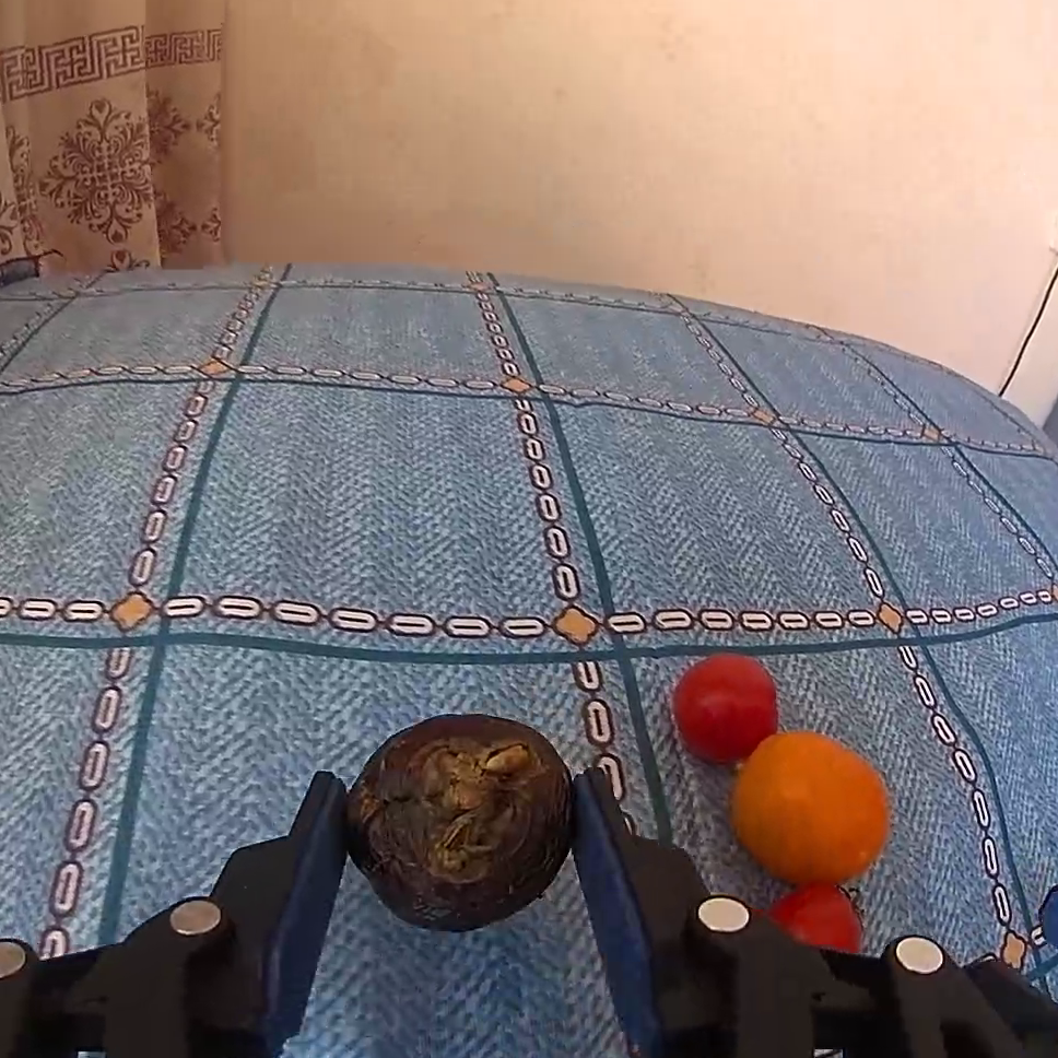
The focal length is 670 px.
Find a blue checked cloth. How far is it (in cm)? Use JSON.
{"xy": [110, 559], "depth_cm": 18.4}
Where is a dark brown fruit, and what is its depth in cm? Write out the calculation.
Location: (462, 800)
Edges: (349, 823), (568, 823)
Size in pixels = 568 - 349 = 219 px
Actual size ≈ 3.8 cm
Depth = focal length × actual size / size in pixels = 670 × 3.8 / 219 = 11.6 cm
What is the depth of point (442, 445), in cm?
23.8
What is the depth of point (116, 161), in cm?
45.0
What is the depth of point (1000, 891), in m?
0.14
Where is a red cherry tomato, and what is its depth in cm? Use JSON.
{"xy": [724, 702], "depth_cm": 15.8}
